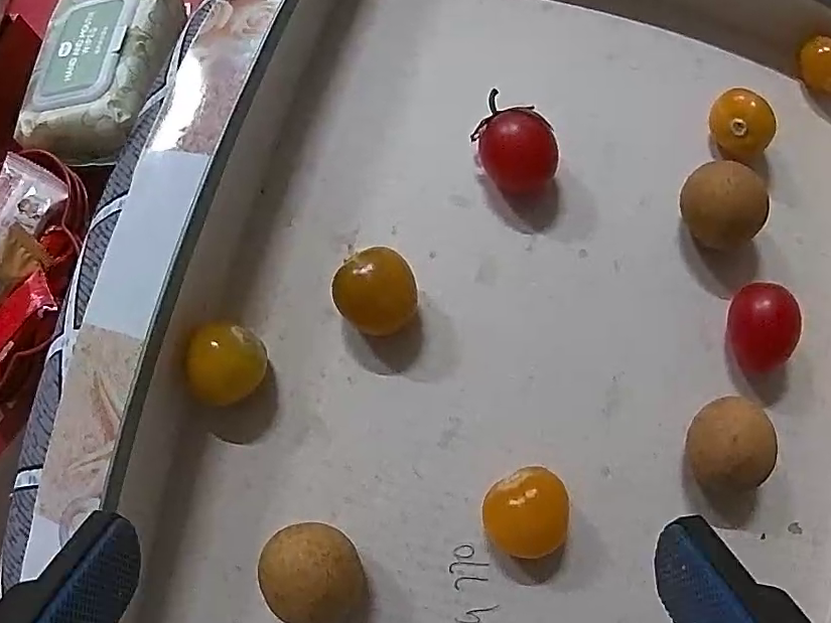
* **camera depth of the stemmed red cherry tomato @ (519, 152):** 159 mm
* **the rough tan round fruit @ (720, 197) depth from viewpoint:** 150 mm
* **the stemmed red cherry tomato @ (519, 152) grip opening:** 24 mm
